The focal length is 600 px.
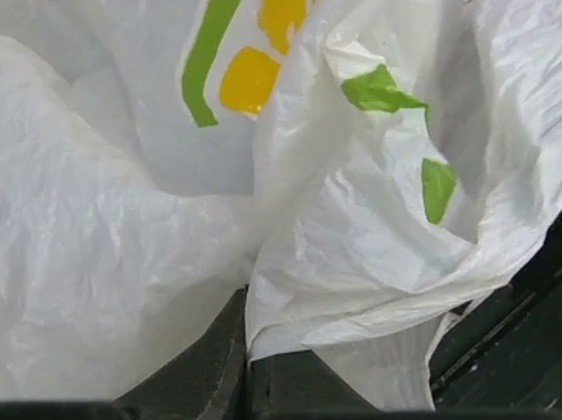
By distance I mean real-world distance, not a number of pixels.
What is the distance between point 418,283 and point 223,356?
0.122ft

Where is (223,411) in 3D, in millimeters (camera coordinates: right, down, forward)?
(-8, 26, 77)

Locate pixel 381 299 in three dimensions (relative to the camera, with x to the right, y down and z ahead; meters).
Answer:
(0.018, 0.016, 0.108)

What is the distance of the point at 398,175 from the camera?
0.108 m

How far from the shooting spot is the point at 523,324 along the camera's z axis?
0.417 meters

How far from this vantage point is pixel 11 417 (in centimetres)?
3.3

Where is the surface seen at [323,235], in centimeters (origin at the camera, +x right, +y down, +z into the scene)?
(0.8, 0.5, 10.9)

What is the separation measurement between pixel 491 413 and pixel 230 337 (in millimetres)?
83

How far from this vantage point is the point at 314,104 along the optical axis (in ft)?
0.385

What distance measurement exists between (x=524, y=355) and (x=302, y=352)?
358 mm

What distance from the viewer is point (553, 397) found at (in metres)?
0.416

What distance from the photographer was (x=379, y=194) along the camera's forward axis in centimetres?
10.9

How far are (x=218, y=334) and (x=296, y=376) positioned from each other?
0.026 meters

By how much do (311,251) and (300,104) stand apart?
0.030m

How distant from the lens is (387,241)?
0.109m

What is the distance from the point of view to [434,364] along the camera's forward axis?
382 mm

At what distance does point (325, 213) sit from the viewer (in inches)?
4.30
